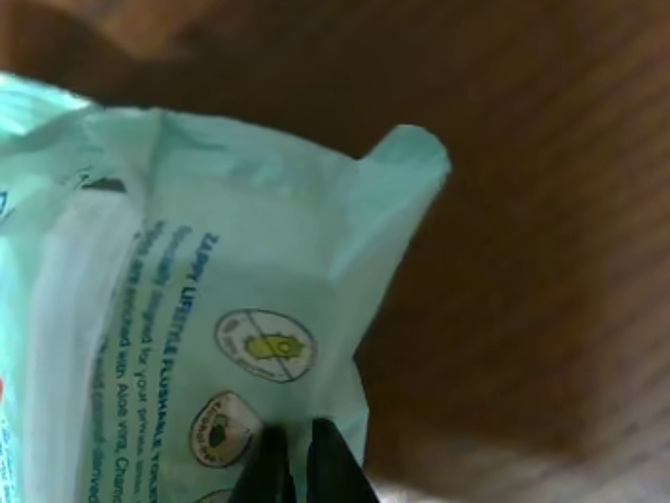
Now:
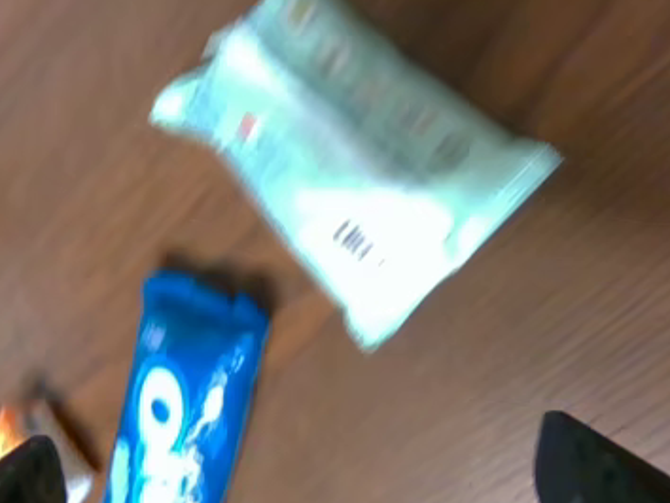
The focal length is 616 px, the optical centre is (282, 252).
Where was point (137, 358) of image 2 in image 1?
out of view
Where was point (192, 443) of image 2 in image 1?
out of view
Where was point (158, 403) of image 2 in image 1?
out of view
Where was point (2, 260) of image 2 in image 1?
out of view
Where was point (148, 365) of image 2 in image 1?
out of view
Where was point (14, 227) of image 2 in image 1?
out of view
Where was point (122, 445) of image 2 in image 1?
out of view
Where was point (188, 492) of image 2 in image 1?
out of view
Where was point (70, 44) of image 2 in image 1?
out of view
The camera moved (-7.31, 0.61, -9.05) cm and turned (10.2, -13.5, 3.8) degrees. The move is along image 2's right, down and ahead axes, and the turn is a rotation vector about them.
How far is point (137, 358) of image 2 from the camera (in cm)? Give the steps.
In image 1: out of view, so can't triangulate
Depth ≈ 24.9 cm
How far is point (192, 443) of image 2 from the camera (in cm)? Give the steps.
In image 1: out of view, so can't triangulate
Depth ≈ 23.6 cm
